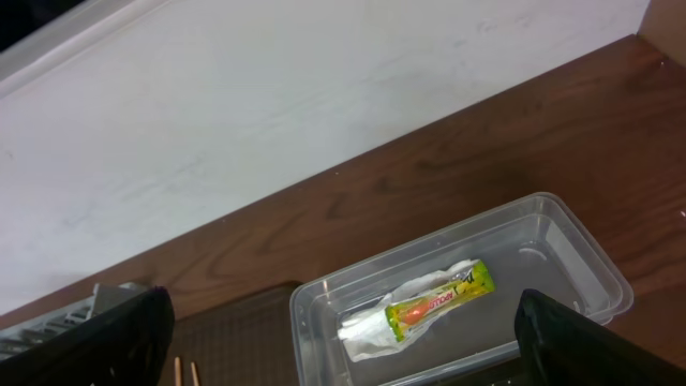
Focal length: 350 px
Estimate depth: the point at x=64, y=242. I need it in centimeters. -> Somewhere near 64.4 cm.
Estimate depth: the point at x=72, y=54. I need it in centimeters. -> Somewhere near 40.3 cm.
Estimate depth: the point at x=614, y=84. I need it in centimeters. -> Somewhere near 51.8 cm.
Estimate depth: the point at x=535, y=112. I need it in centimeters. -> Somewhere near 54.4 cm.
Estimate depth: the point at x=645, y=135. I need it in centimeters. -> Somewhere near 46.2 cm.
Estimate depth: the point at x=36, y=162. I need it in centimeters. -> Somewhere near 50.4 cm.
